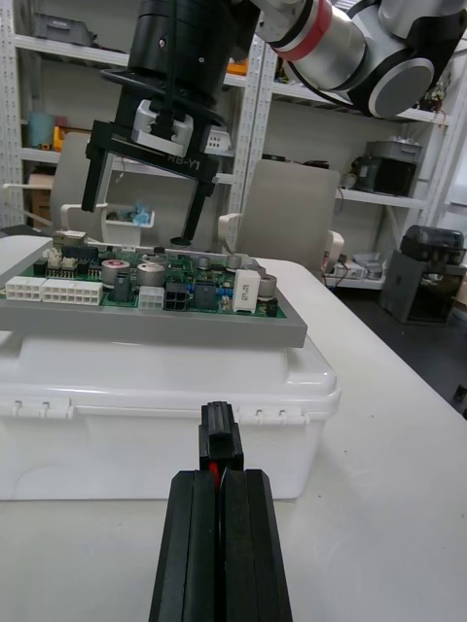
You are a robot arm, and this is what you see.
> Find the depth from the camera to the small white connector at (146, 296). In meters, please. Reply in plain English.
Along the camera's viewing axis, the small white connector at (146, 296) is 0.230 meters out.
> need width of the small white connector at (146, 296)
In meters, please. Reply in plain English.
The width across the small white connector at (146, 296) works out to 0.014 meters.
